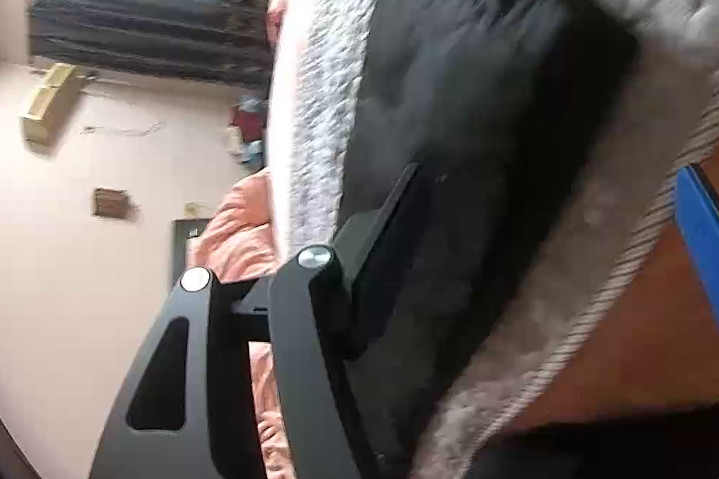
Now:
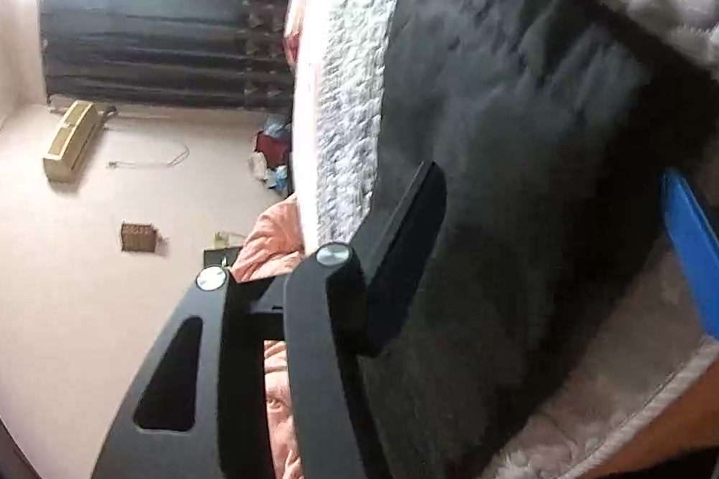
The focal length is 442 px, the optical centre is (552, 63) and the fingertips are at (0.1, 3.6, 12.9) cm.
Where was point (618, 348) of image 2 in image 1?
[550, 271]
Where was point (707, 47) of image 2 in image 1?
[628, 7]
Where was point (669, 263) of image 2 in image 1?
[592, 187]
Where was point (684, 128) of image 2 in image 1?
[604, 66]
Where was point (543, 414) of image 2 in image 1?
[485, 349]
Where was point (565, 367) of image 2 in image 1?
[504, 295]
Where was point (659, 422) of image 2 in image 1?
[588, 349]
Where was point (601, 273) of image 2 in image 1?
[536, 195]
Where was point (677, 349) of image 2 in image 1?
[598, 270]
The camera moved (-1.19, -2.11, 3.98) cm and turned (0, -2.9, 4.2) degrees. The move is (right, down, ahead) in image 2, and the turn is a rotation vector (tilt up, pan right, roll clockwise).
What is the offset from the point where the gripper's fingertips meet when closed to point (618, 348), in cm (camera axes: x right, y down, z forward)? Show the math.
In image 1: (550, 271)
Lens distortion: too large to triangulate
Depth by eye ≈ 16.3 cm
Right of the camera ≈ 2.9 cm
Down from the camera ≈ 12.5 cm
Offset = (right, down, depth) − fingertips = (2.9, 12.5, 16.3) − (0.1, 3.6, 12.9) = (2.8, 8.9, 3.4) cm
Would closing now pinch that exact spot? no
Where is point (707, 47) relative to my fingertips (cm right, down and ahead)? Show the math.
In image 1: (628, 7)
Lens distortion: too large to triangulate
Depth by eye ≈ 13.7 cm
Right of the camera ≈ 5.0 cm
Down from the camera ≈ -0.5 cm
Offset = (right, down, depth) − fingertips = (5.0, -0.5, 13.7) − (0.1, 3.6, 12.9) = (4.9, -4.1, 0.8) cm
Would closing now pinch that exact spot? no
